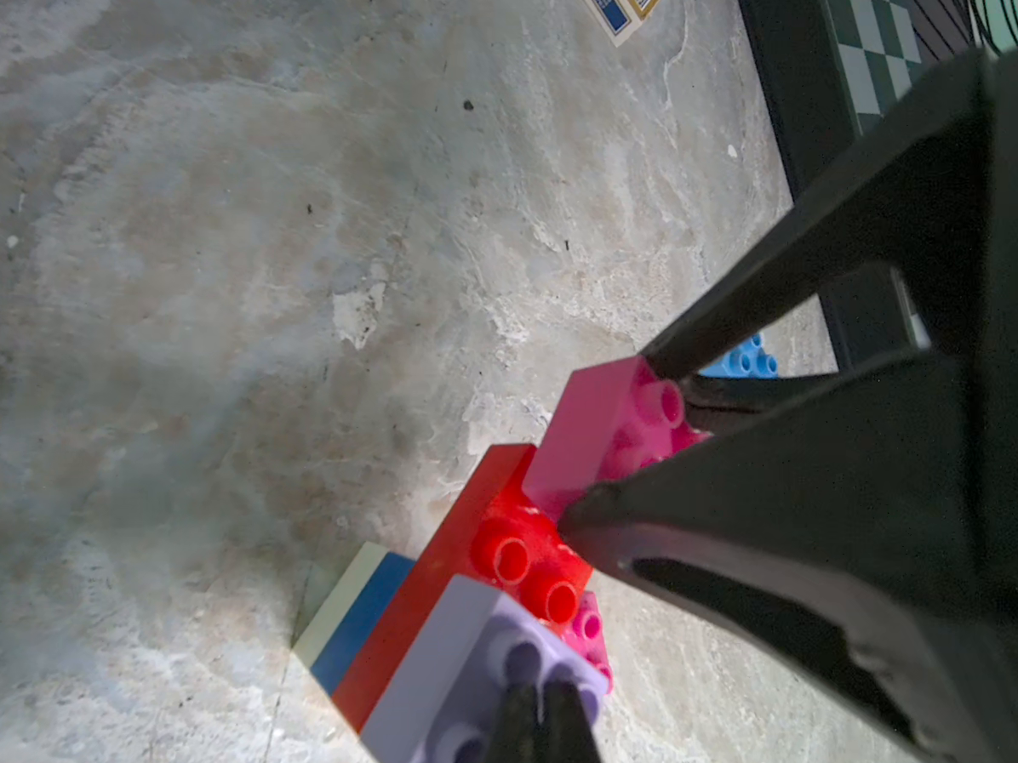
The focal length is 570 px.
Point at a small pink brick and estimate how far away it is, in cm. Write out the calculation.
Position in the image: (617, 429)
Edge pixels: (529, 466), (675, 385)
Size in pixels = √((675 − 529)² + (466 − 385)²) = 167 px
Physical size ≈ 3.5 cm
Distance from the camera = focal length × physical size / size in pixels = 570 × 3.5 / 167 = 11.9 cm
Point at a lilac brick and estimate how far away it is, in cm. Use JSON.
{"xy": [481, 648], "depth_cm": 9.4}
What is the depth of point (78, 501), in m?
0.130
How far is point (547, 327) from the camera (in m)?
0.219
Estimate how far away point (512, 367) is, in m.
0.207
